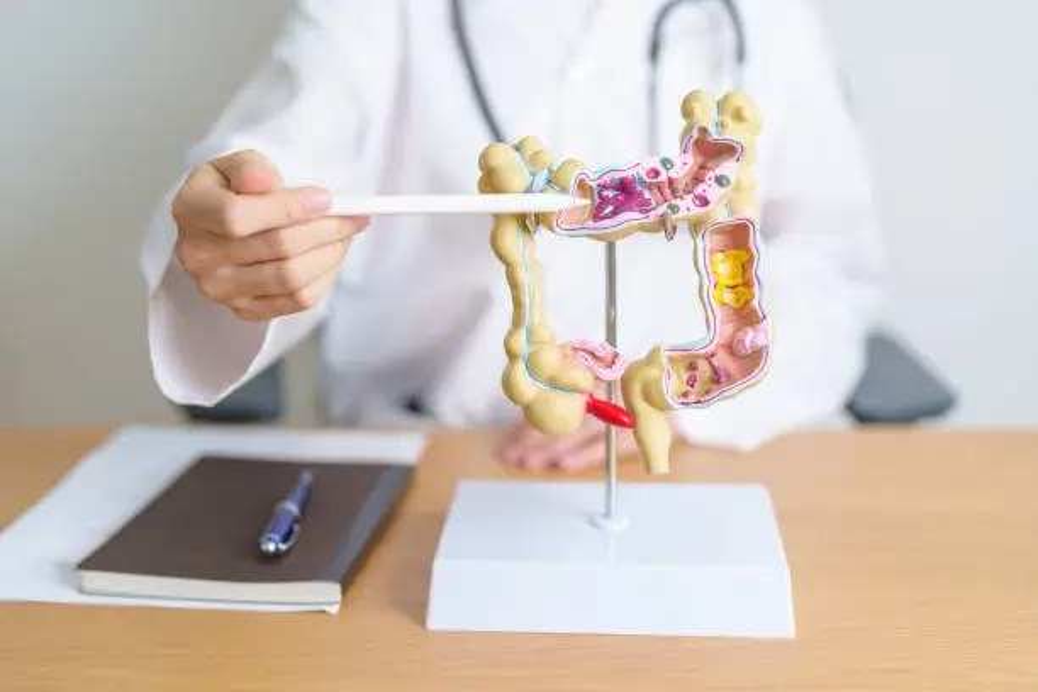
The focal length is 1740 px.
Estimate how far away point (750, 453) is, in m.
1.167
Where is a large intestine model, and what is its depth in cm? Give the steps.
Position in the image: (625, 214)
Edges: (570, 431), (699, 92)
Size in pixels = √((699 - 570)² + (431 - 92)²) = 363 px
Actual size ≈ 19.1 cm
Distance = focal length · actual size / size in pixels = 1740 · 19.1 / 363 = 91.6 cm
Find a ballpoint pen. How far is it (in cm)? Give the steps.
Position in the image: (287, 519)
Edges: (268, 557), (309, 472)
Size in pixels = √((309 - 268)² + (557 - 472)²) = 94 px
Actual size ≈ 5.4 cm
Distance = focal length · actual size / size in pixels = 1740 · 5.4 / 94 = 100.0 cm
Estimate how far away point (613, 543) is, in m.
0.967
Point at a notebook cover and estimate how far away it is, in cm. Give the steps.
Position in the image: (241, 514)
Edges: (78, 565), (401, 494)
Size in pixels = √((401 - 78)² + (565 - 494)²) = 331 px
Actual size ≈ 19.6 cm
Distance = focal length · actual size / size in pixels = 1740 · 19.6 / 331 = 103.0 cm
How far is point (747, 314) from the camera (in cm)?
91.1
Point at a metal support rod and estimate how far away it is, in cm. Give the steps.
Position in the image: (609, 384)
Edges: (609, 241), (609, 519)
Size in pixels = 519 - 241 = 278 px
Actual size ≈ 15.6 cm
Distance = focal length · actual size / size in pixels = 1740 · 15.6 / 278 = 97.6 cm
